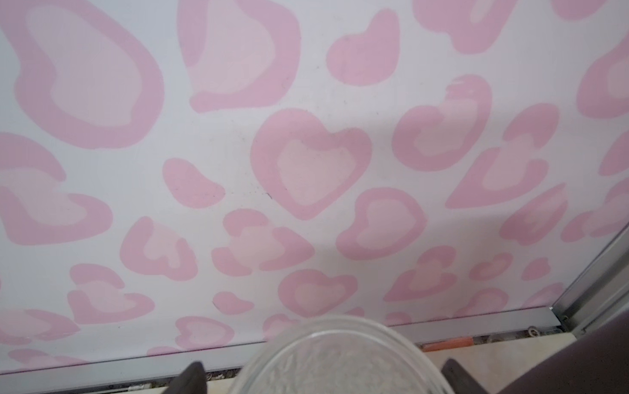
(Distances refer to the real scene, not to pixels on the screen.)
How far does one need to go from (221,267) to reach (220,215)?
53 millimetres

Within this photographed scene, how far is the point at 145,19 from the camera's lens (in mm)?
132

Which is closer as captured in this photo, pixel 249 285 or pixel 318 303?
pixel 249 285

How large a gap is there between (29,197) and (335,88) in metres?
0.191

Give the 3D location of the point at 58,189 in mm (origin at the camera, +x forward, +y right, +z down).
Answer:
(175, -153, -4)

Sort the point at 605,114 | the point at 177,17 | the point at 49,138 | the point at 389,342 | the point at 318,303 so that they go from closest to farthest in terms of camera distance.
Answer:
the point at 389,342, the point at 177,17, the point at 49,138, the point at 605,114, the point at 318,303

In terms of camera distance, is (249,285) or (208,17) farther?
(249,285)

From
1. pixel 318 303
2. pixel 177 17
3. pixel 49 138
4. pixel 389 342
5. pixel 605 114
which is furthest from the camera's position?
pixel 318 303

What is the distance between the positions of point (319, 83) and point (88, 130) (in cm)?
12.5

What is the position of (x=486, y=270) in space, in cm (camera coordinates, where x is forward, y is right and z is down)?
(26.9, 16.6, 6.7)

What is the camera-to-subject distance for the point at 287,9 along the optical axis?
13.4 cm

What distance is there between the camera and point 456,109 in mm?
170

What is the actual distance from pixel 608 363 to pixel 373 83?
0.476ft

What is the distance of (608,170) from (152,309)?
381 millimetres

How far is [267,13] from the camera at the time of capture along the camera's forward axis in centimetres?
13.5

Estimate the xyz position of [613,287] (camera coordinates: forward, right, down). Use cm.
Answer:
(27.1, 29.4, 8.4)

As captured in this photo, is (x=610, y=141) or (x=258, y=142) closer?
(x=258, y=142)

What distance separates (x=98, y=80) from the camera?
0.473ft

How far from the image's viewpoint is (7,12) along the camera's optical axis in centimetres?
12.7

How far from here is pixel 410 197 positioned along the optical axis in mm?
206

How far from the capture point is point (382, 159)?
7.28 inches

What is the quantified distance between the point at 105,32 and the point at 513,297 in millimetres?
394

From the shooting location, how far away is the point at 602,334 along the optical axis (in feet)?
0.334
